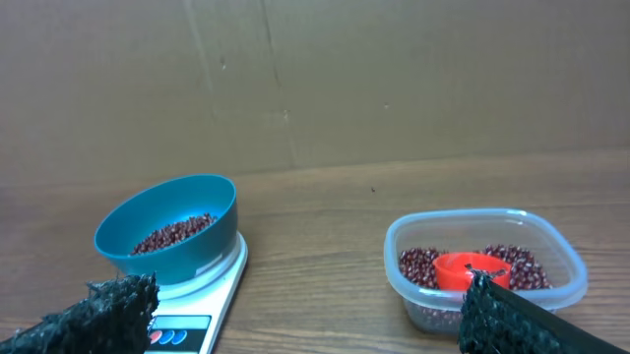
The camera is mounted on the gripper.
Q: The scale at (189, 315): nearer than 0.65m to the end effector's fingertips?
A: Yes.
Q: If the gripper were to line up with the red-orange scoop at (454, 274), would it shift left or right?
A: Pretty sure it's right.
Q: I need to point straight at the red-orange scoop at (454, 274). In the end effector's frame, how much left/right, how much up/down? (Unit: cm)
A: You'd move 13cm to the right and 13cm down.
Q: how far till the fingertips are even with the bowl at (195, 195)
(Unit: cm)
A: About 34cm.
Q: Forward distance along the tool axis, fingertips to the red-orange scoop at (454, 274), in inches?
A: Approx. 6in.
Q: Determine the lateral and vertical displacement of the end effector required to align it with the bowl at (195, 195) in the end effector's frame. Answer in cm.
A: Go 17cm to the left and 15cm down.
